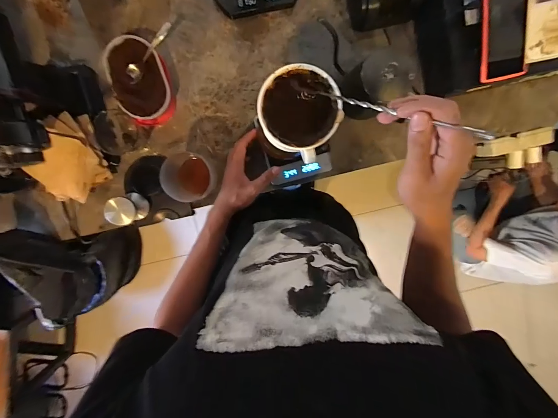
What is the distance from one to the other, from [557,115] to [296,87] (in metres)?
0.601

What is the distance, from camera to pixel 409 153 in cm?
28.7

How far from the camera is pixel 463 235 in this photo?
1.212m

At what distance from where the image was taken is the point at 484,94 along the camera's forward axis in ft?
1.915

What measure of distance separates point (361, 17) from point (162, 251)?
4.868 ft

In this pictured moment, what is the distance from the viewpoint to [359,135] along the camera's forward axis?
60.1cm

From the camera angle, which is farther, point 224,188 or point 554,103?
point 554,103

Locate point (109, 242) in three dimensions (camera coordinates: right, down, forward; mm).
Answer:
(-792, 158, 1305)

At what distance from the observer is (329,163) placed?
23.00 inches

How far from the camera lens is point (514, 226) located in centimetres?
116.7

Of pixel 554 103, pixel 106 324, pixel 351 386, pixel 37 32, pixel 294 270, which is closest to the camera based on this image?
pixel 294 270

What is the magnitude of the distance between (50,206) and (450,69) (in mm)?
827

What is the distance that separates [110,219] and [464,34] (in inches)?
28.35

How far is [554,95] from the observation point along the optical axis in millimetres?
600

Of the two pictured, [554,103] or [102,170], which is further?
[554,103]

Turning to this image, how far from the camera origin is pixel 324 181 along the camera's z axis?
144.2cm

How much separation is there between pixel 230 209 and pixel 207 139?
0.565 ft

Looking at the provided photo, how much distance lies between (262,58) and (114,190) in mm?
415

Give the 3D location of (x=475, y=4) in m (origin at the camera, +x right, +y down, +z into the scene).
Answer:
(0.330, -0.345, 0.470)

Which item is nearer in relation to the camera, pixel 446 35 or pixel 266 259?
pixel 266 259

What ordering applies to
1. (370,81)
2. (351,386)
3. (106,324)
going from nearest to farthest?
(351,386)
(370,81)
(106,324)

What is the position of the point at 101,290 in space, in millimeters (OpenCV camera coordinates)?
(-739, 342, 1163)

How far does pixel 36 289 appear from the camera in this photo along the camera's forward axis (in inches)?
21.64
